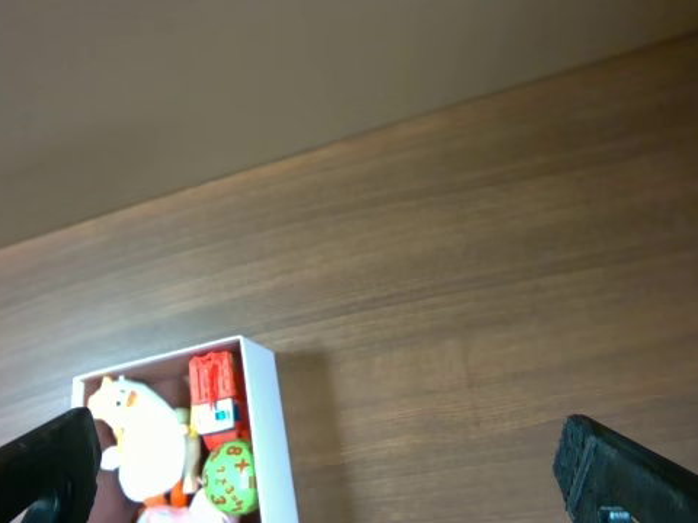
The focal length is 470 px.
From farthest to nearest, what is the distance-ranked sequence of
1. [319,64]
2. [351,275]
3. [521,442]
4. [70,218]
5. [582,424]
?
[70,218], [351,275], [319,64], [521,442], [582,424]

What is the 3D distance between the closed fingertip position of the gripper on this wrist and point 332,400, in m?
0.426

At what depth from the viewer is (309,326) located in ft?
1.775

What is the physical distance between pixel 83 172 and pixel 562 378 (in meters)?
0.599

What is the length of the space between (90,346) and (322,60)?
0.452 m

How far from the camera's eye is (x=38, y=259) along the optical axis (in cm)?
66.7

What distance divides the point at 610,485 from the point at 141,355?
1.912 feet

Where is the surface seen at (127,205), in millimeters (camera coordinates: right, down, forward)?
(-317, -80, 662)

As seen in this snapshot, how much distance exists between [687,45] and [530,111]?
0.199 metres

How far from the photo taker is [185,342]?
56.7 cm

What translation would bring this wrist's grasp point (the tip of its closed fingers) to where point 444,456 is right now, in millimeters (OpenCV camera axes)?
(95, 156, 367)

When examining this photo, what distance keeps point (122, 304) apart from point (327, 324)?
0.280m

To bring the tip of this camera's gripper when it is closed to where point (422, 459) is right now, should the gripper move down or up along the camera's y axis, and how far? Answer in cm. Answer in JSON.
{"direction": "down", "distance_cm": 16.1}

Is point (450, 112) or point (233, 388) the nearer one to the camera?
point (233, 388)

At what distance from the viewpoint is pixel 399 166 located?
595 millimetres

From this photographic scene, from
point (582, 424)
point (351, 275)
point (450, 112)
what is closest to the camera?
point (582, 424)

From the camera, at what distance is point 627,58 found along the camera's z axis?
584 millimetres

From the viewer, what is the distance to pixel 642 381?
451mm

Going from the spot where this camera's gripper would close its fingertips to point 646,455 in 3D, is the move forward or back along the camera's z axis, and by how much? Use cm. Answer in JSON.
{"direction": "back", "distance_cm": 2.1}

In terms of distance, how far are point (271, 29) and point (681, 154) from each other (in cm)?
46.0

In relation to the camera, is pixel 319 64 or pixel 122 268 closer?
pixel 319 64

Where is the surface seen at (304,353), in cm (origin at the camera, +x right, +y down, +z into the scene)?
(-5.0, 10.4, 53.0)

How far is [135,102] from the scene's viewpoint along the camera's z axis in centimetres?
49.8

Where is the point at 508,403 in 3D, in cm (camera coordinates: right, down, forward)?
(15.6, 14.0, 46.8)

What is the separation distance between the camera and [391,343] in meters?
0.514

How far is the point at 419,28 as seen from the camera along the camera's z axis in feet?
1.596
